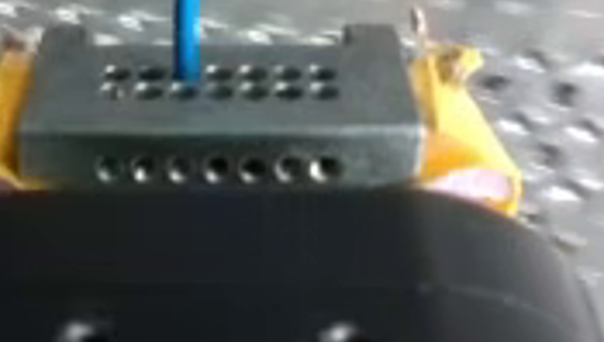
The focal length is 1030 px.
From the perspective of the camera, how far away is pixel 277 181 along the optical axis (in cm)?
11.4

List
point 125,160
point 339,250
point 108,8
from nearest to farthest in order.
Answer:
point 339,250 < point 125,160 < point 108,8

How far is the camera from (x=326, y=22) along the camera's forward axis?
31.4 centimetres

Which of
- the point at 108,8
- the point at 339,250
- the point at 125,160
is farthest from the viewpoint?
the point at 108,8

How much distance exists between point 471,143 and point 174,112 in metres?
0.03

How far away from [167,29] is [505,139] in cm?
10.9

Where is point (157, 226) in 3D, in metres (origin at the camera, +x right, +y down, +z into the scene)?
(-0.011, 0.004, 0.080)

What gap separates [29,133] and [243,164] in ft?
0.08

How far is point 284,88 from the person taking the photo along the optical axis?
118 mm

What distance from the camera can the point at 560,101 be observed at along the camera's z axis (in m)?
0.32

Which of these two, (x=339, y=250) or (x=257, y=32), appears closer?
(x=339, y=250)

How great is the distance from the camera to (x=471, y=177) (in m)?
0.12

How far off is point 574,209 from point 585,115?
3.1 centimetres

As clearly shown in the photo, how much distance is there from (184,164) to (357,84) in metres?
0.02

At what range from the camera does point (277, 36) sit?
31.6 centimetres

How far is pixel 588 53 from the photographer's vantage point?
1.034 feet

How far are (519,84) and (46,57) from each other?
0.725 ft

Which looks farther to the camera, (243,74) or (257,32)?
(257,32)

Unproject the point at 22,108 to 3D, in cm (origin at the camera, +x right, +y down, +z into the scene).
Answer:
(-3.1, -0.7, 11.2)

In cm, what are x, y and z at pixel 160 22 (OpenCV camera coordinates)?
(-4.3, -4.6, 31.5)

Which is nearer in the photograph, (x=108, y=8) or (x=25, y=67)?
(x=25, y=67)

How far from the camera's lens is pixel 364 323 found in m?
0.07

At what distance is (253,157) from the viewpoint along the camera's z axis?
113 mm
